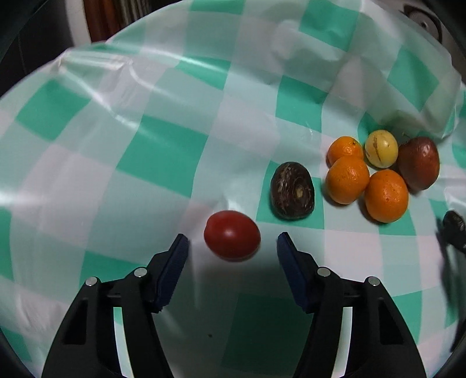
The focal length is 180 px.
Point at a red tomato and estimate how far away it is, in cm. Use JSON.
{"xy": [231, 234], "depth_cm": 10.6}
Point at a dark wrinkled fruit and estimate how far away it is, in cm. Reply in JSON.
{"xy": [292, 190], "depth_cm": 12.2}
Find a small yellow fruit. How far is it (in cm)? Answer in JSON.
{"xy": [381, 148], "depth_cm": 13.9}
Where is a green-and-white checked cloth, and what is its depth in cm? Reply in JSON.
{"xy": [163, 151], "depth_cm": 11.2}
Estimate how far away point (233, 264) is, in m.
0.119
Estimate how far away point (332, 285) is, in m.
0.062
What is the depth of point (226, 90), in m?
0.150
